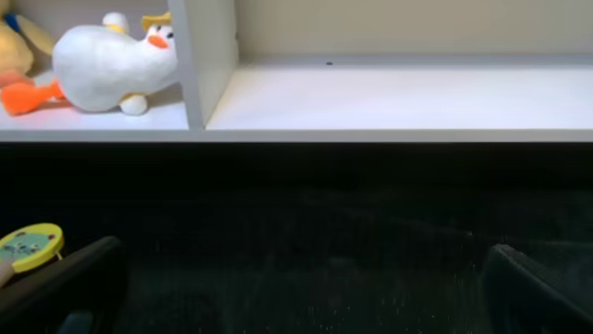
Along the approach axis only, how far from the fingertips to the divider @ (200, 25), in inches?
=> ~9 in
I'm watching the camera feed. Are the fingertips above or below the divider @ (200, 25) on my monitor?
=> Below
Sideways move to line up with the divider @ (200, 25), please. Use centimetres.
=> Left by 9 cm
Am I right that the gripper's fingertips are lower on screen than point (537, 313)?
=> No
